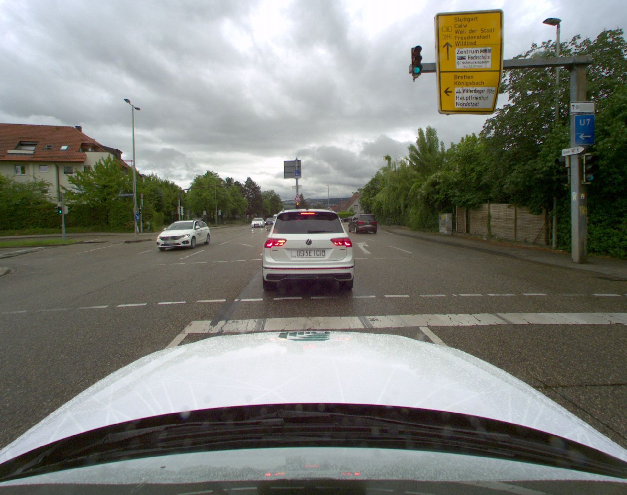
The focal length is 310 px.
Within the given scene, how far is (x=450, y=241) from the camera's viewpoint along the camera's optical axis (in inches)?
659

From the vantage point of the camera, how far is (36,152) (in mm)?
36816

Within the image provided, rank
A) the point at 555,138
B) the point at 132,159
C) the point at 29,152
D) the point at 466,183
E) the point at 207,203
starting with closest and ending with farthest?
the point at 555,138 → the point at 466,183 → the point at 132,159 → the point at 29,152 → the point at 207,203

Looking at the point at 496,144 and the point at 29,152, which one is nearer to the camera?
the point at 496,144

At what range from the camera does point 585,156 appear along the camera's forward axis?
31.1ft

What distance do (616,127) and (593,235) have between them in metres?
3.89

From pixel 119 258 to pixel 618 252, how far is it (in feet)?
59.7

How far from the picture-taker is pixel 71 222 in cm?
3285

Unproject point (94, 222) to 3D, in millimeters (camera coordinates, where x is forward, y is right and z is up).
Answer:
(33093, -23897, 2671)

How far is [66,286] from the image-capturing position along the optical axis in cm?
757

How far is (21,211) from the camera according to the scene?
104ft

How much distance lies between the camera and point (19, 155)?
118ft

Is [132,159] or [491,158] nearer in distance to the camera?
[491,158]

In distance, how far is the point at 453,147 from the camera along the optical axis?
22236mm

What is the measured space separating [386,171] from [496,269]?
88.2 ft

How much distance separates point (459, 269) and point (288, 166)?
28.9 meters

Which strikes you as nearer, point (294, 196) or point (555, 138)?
point (555, 138)

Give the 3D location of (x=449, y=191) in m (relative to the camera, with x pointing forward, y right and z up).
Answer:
(19.56, 8.34, 3.50)

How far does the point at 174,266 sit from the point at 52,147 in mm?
42654

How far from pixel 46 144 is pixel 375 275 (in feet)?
163

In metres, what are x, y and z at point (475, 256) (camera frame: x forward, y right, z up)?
(11.84, 5.87, -0.27)

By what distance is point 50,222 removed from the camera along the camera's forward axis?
32.3m

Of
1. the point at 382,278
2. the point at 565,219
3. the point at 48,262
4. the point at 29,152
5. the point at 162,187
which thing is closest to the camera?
the point at 382,278
